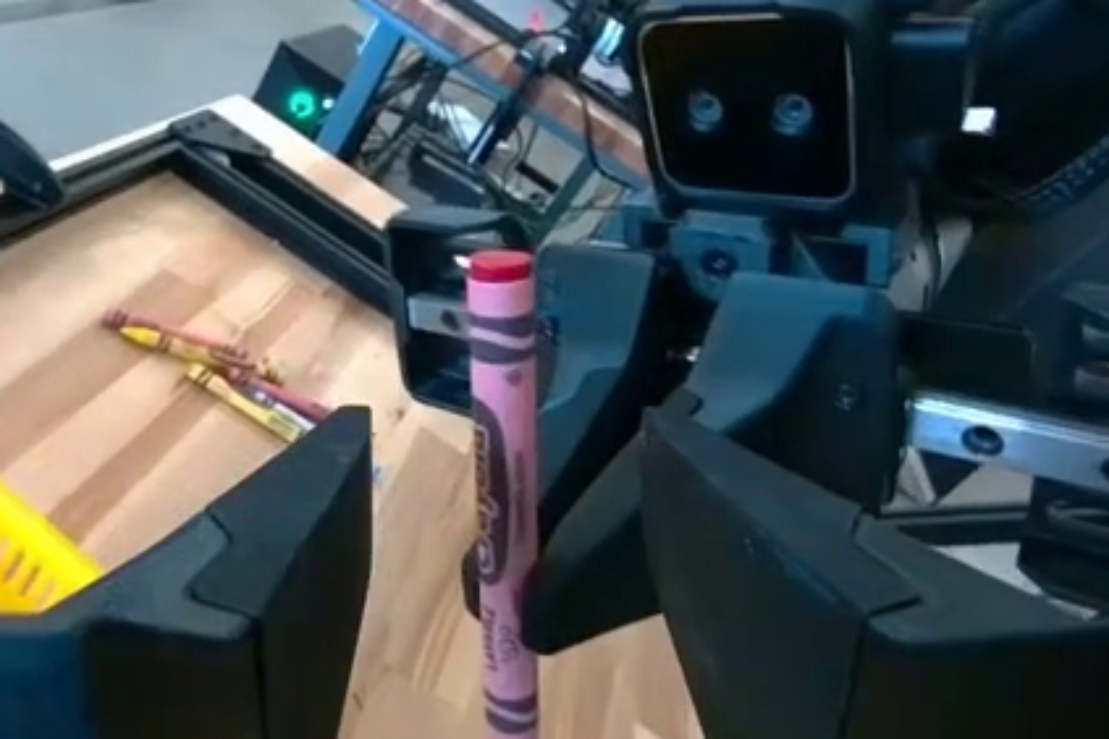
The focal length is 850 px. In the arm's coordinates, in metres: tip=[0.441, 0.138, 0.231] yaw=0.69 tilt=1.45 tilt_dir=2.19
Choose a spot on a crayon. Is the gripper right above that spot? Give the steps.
Crayon: pixel (499, 268)
Going straight down, the gripper lands at: (507, 463)
Gap right in the image ≈ -0.012 m
Gap up in the image ≈ 0.009 m
Image right, in the arm's axes = (cos(yaw), sin(yaw)) = (cos(0.69), sin(0.69)) = (0.771, 0.637)
Image up, in the arm's axes = (-sin(yaw), cos(yaw)) = (-0.637, 0.771)
Move = gap right · image right + gap up · image up = -0.012 · (0.771, 0.637) + 0.009 · (-0.637, 0.771) = (-0.015, -0.001) m
Target = tip + move = (0.441, 0.138) + (-0.015, -0.001) = (0.426, 0.137) m
Length of the move = √((-0.015)² + (-0.001)²) = 0.015 m
Lined up (within 0.02 m)? 0.015 < 0.02, so yes
